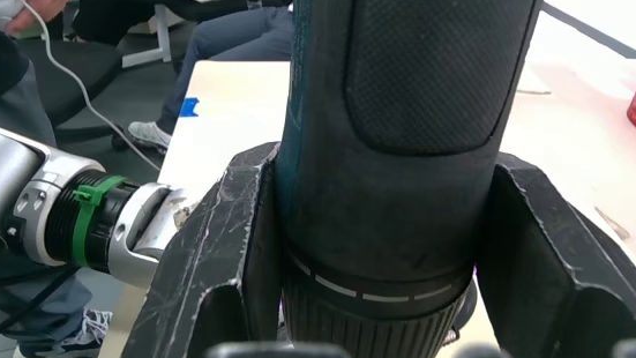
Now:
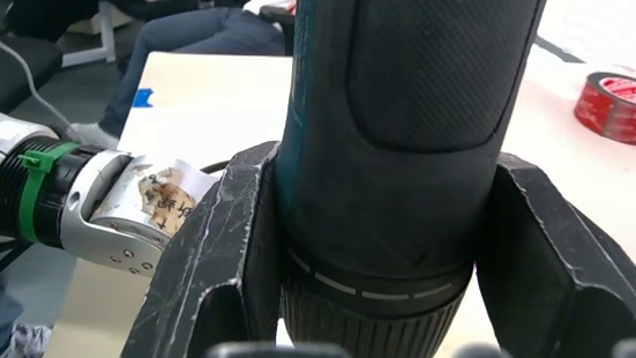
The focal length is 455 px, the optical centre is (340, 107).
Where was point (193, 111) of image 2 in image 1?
[236, 119]
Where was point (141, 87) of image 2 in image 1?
[188, 96]
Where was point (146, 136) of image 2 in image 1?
[191, 145]
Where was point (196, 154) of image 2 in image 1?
hidden
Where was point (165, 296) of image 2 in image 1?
on the gripper
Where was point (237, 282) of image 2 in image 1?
on the gripper
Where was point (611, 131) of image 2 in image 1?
out of view
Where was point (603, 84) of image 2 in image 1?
out of view
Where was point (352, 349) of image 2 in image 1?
on the gripper
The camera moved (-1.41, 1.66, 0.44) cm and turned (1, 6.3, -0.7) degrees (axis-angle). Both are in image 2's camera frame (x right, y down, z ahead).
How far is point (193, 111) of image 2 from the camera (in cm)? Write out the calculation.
In image 1: (236, 119)
Lens distortion: small
Corrected for the turn = (236, 119) rotated by (-1, -6.3, 0.7) degrees = (181, 126)
Disparity in y = 126 - 111 = 15 px
Pixels from centre = 126 - 107 = 19 px
Depth = (focal length * move down - pixels from centre * move ahead) / disparity = (455 * 1.66 - 19 * 0.44) / 15 = (755.3 - 8.36) / 15 = 746.94 / 15 = 49.8 cm
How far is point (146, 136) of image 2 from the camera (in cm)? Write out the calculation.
In image 1: (191, 145)
Lens distortion: small
Corrected for the turn = (191, 145) rotated by (-1, -6.3, 0.7) degrees = (132, 153)
Disparity in y = 153 - 136 = 17 px
Pixels from centre = 153 - 107 = 46 px
Depth = (focal length * move down - pixels from centre * move ahead) / disparity = (455 * 1.66 - 46 * 0.44) / 17 = (755.3 - 20.24) / 17 = 735.06 / 17 = 43.2 cm
